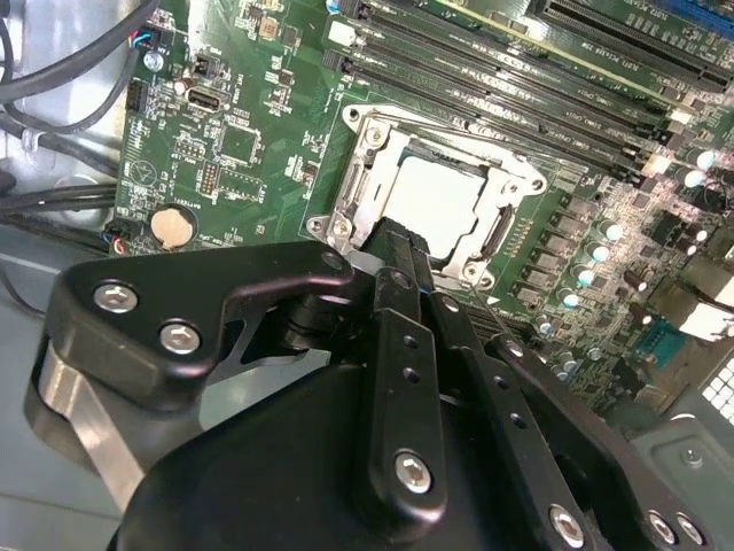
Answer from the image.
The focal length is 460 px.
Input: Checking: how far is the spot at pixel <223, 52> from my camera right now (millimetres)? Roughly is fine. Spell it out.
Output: one hundred ninety-four millimetres
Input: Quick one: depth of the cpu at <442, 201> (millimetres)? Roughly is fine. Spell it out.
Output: two hundred sixteen millimetres
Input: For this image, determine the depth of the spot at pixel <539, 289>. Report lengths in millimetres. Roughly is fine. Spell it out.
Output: two hundred forty-four millimetres
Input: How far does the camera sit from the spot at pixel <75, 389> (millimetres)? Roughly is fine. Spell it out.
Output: seventy-two millimetres
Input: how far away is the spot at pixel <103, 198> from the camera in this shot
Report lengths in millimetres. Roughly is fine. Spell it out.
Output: two hundred thirty-two millimetres
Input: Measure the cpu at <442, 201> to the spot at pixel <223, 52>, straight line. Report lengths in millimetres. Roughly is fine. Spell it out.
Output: one hundred seventeen millimetres
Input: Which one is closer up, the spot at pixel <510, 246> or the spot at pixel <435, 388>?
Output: the spot at pixel <435, 388>
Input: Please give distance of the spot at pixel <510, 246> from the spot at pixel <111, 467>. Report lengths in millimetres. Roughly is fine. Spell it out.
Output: two hundred seven millimetres
